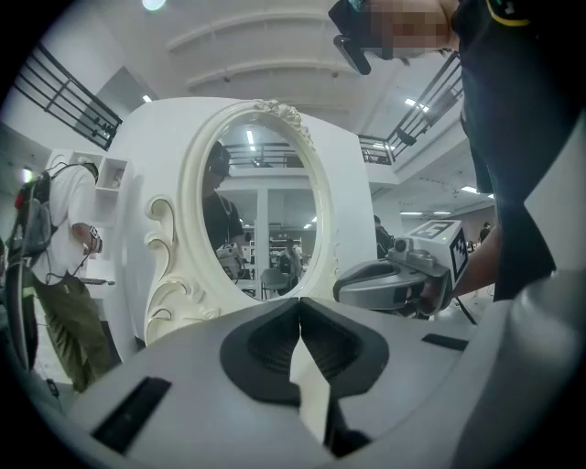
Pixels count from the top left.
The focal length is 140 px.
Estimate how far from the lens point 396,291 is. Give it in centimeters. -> 12.1
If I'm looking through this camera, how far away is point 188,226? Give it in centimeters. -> 19.2
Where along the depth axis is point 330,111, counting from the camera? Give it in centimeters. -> 345.0
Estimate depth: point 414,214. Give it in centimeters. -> 362.6
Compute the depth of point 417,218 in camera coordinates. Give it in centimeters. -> 361.1
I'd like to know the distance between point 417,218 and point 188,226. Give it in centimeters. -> 542.7
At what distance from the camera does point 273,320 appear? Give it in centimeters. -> 7.5
